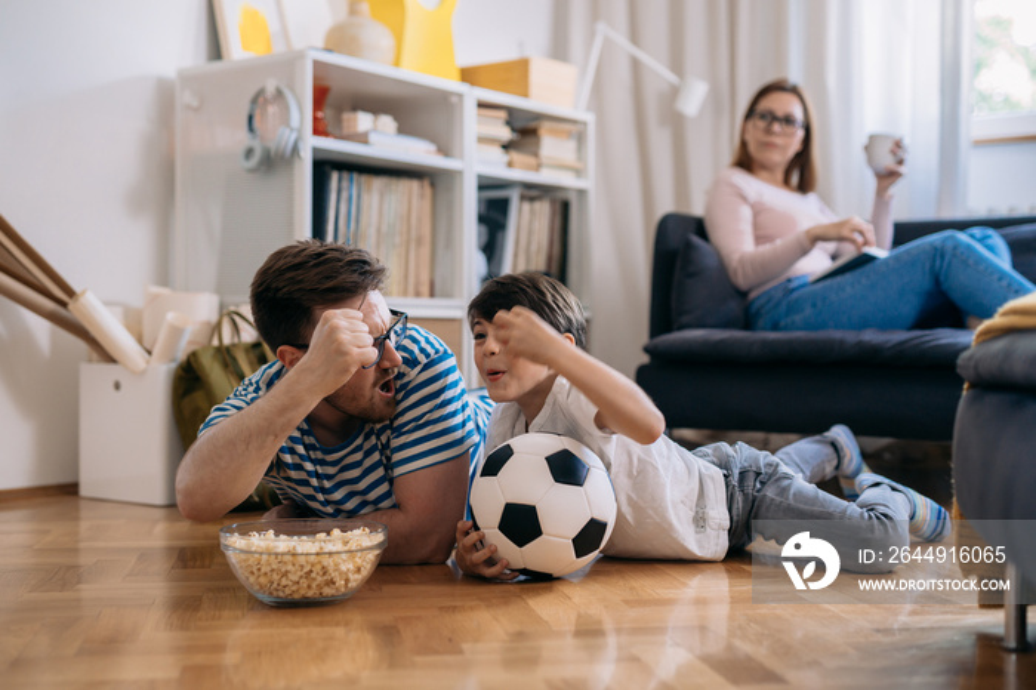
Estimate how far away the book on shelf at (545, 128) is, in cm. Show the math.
Edges: (518, 127), (580, 131)
True span ≈ 21.9 cm
Apparent span = √((580 − 518)² + (131 − 127)²) = 62 px
Focal length ≈ 990 px
Distance = focal length × true span / apparent span = 990 × 21.9 / 62 = 349.7 cm
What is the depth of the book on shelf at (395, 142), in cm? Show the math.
Edges: (342, 134), (437, 148)
True span ≈ 28.5 cm
Apparent span = √((437 − 342)² + (148 − 134)²) = 96 px
Distance = focal length × true span / apparent span = 990 × 28.5 / 96 = 293.9 cm
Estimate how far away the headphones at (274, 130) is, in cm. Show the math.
Edges: (271, 79), (260, 168)
True span ≈ 24.0 cm
Apparent span = √((271 − 260)² + (168 − 79)²) = 90 px
Distance = focal length × true span / apparent span = 990 × 24.0 / 90 = 264.0 cm
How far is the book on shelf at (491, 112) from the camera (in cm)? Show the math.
Edges: (477, 110), (508, 115)
True span ≈ 10.3 cm
Apparent span = √((508 − 477)² + (115 − 110)²) = 31 px
Distance = focal length × true span / apparent span = 990 × 10.3 / 31 = 328.9 cm
